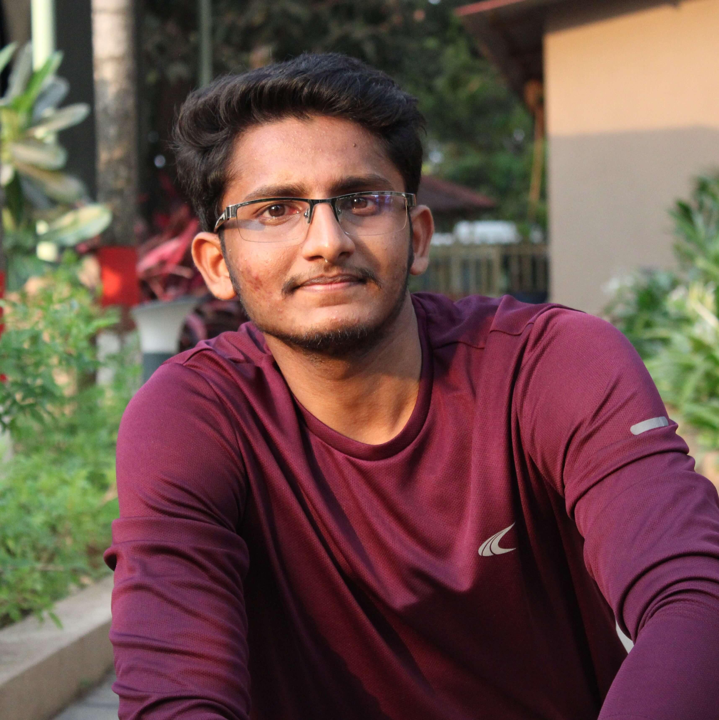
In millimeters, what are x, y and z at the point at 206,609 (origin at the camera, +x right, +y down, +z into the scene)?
(-280, 457, 1754)

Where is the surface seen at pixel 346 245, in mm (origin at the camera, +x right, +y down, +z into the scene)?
(-27, -241, 2012)

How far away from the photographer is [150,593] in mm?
1763

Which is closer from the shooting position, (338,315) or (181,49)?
(338,315)

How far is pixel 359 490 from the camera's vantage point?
78.4 inches

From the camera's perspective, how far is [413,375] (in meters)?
2.17

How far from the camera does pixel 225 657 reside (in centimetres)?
172

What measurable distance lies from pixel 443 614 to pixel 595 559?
0.34m

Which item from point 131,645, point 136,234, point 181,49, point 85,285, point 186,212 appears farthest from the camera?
point 181,49

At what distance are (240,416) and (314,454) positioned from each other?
0.18 m

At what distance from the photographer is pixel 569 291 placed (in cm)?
966

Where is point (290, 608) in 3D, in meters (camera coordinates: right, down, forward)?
(-0.14, 0.51, 1.98)

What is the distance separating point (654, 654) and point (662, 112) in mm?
8144

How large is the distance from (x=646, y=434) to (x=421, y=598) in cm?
55

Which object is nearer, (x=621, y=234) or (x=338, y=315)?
(x=338, y=315)

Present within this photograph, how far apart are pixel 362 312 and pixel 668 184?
299 inches

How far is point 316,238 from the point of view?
202 centimetres

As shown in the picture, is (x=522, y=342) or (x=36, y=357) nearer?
(x=522, y=342)

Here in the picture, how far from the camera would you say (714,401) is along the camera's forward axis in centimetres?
586

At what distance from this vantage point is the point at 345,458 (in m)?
2.03

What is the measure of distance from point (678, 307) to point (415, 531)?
501 cm

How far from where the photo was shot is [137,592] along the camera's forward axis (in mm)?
1767

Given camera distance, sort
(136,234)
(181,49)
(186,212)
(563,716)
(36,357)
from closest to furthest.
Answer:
(563,716) < (36,357) < (136,234) < (186,212) < (181,49)
